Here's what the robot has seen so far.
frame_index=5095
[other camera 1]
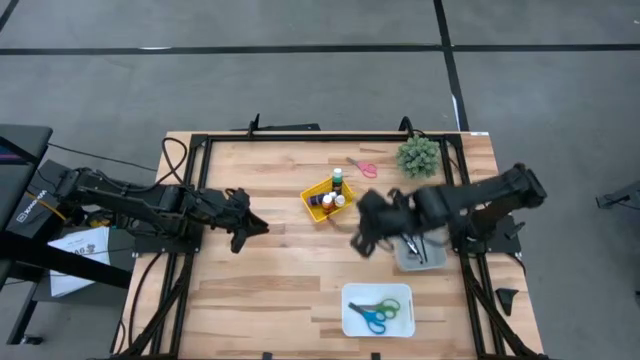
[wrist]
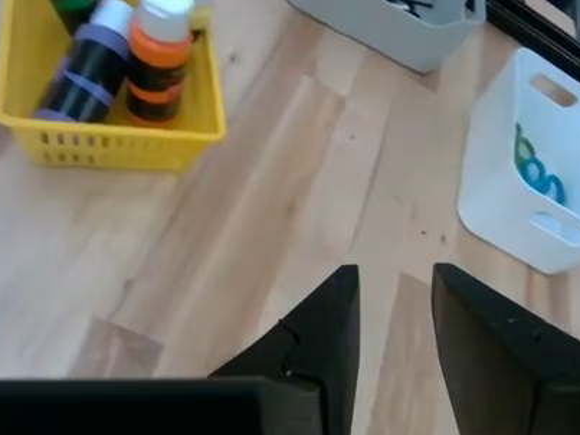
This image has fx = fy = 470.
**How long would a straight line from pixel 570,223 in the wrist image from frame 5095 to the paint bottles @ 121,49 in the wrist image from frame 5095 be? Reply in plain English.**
Around 34.3 cm.

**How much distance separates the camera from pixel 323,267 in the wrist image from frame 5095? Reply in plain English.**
About 33.2 cm.

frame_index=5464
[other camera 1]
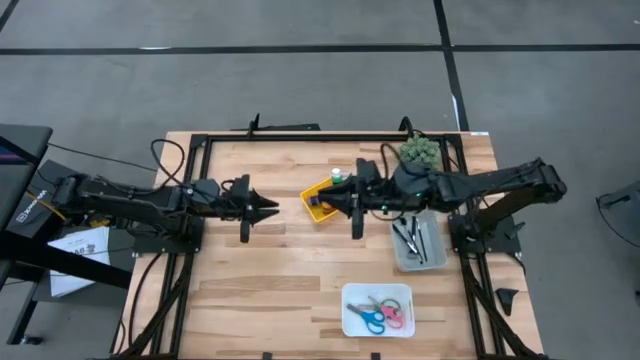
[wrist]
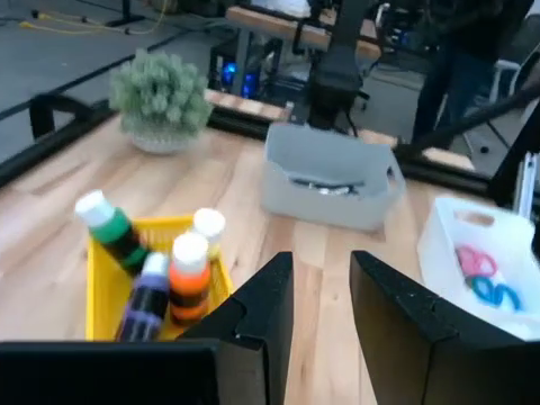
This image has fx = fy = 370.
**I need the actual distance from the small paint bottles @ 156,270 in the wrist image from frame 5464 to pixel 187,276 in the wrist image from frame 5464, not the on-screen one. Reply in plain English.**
Roughly 5.1 cm in a straight line.

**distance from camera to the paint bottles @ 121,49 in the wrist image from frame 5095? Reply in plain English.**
That's 30.0 cm.

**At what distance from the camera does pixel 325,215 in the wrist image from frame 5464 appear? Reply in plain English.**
About 50.7 cm from the camera.

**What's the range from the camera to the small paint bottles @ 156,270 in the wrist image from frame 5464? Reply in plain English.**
The depth is 33.2 cm.

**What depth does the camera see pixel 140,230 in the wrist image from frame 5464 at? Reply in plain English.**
That's 37.3 cm.

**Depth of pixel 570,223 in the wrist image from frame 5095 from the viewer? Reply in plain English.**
Looks like 34.0 cm.

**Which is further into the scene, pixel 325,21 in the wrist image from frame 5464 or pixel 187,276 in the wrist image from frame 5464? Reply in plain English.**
Pixel 325,21 in the wrist image from frame 5464 is the more distant one.

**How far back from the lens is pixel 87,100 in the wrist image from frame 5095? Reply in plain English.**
Somewhere near 28.5 cm.

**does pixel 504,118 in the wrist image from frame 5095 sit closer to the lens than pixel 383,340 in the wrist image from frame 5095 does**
no

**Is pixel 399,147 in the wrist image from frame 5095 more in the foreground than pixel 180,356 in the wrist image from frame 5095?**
no

